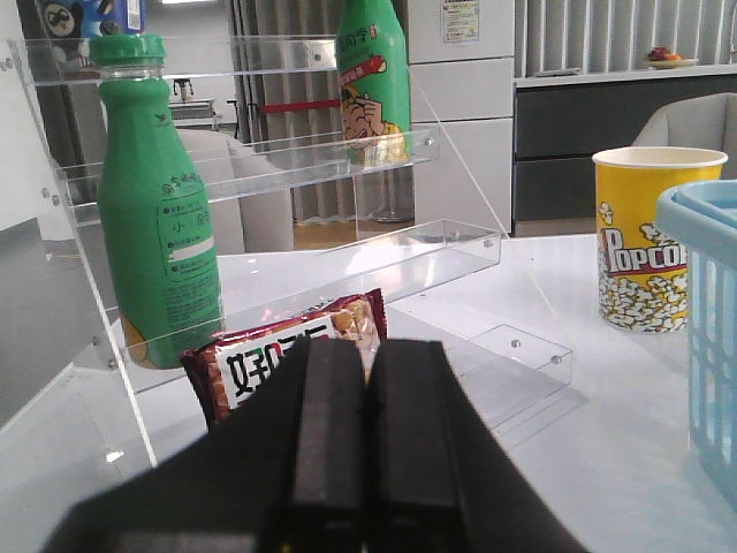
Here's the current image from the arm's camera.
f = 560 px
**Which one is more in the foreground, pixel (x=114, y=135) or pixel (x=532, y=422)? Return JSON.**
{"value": "pixel (x=114, y=135)"}

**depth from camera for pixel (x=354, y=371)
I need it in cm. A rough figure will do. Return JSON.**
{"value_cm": 10}

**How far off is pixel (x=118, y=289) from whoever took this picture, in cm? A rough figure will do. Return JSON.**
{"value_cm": 36}

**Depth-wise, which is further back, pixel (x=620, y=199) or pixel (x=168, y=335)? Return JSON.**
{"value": "pixel (x=620, y=199)"}

